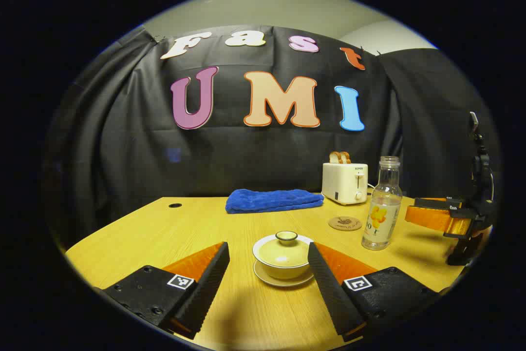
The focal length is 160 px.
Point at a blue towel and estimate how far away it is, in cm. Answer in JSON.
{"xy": [273, 200], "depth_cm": 56.9}
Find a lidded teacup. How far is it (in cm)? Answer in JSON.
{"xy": [282, 256], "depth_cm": 16.5}
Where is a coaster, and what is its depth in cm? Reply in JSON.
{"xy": [345, 223], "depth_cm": 36.3}
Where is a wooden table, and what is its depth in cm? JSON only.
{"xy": [163, 234], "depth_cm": 30.0}
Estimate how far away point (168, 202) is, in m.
0.589
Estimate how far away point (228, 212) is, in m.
0.508
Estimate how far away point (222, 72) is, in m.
0.555
